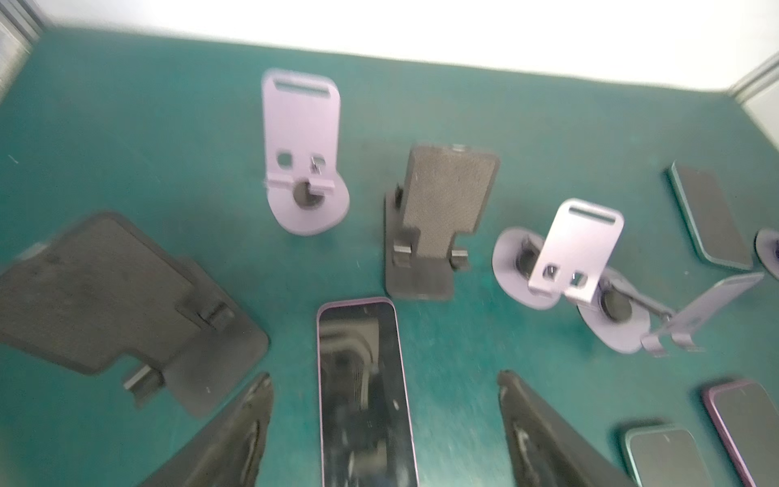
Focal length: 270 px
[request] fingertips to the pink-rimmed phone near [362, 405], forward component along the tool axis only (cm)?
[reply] 8.2 centimetres
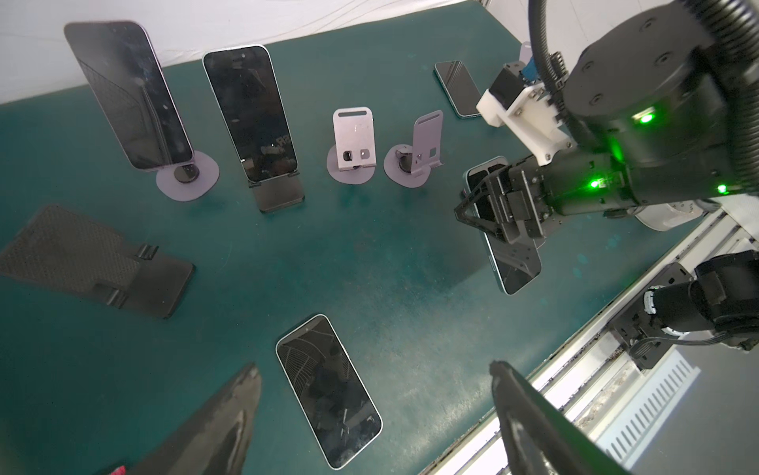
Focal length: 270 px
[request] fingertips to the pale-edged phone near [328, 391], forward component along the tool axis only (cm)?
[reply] 14.3 centimetres
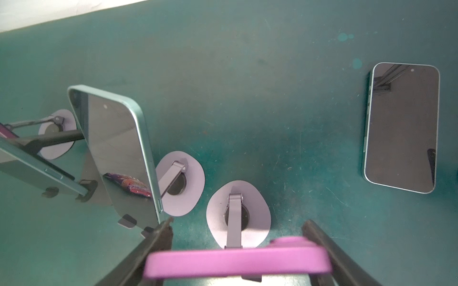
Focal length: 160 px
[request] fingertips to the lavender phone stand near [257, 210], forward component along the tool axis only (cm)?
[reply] 8.6 centimetres
